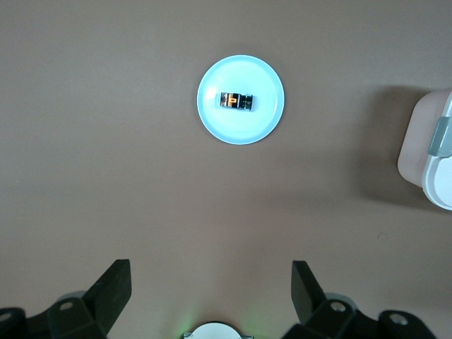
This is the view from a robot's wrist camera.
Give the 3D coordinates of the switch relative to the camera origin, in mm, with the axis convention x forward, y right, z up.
564, 18, 148

